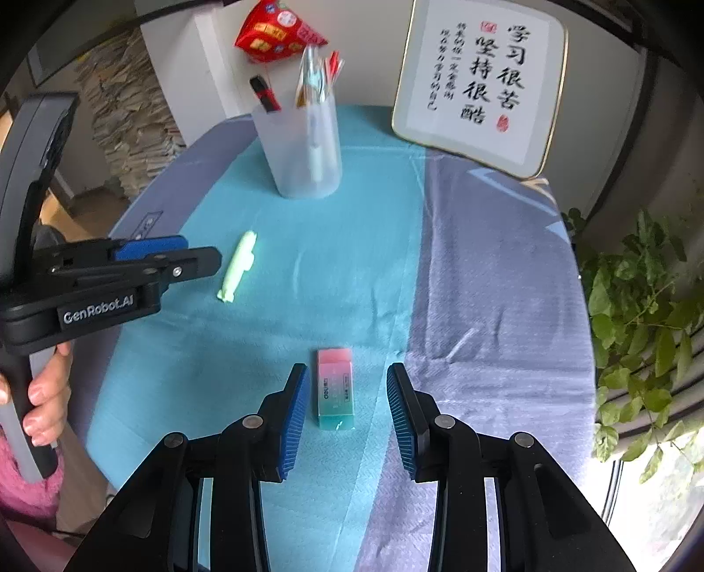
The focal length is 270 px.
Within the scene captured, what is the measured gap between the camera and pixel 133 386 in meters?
0.160

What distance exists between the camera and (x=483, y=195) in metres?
0.230

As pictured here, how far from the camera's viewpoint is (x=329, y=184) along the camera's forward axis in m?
0.238

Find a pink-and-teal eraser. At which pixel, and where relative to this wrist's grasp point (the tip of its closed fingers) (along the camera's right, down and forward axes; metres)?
(335, 386), offset (-0.009, 0.011, 0.015)

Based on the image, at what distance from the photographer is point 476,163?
257 millimetres

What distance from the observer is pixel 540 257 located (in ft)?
0.611

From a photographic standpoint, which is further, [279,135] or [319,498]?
[279,135]

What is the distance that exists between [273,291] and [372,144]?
224mm

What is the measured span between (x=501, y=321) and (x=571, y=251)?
0.122 m

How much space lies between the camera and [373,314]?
0.176 metres

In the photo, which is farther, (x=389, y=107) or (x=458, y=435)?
(x=389, y=107)

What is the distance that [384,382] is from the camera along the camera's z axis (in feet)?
0.496

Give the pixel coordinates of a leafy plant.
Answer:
[637, 317]

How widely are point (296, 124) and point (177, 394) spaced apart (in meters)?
0.220

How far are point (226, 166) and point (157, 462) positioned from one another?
36.0 cm

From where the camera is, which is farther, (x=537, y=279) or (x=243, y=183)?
(x=243, y=183)

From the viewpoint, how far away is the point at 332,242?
0.212 meters

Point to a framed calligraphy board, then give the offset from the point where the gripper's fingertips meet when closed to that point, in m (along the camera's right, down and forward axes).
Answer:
[477, 84], offset (0.141, -0.278, 0.076)

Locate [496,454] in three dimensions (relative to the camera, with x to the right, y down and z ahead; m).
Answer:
(0.042, 0.044, 0.060)

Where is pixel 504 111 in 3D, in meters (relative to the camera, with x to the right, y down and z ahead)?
(0.169, -0.208, 0.207)
